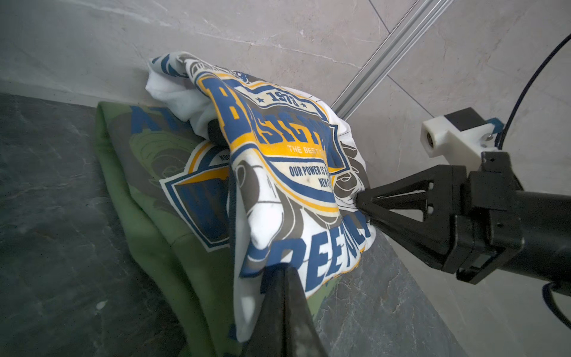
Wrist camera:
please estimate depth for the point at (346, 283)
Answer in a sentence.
In camera coordinates, the point at (346, 283) has a depth of 23.0cm.
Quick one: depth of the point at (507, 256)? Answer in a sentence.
Along the camera's viewing axis, the point at (507, 256) is 12.7cm out.
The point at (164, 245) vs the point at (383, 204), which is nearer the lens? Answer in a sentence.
Comparing the point at (164, 245) and the point at (383, 204), the smaller distance from the camera belongs to the point at (164, 245).
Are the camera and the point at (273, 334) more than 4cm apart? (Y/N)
Y
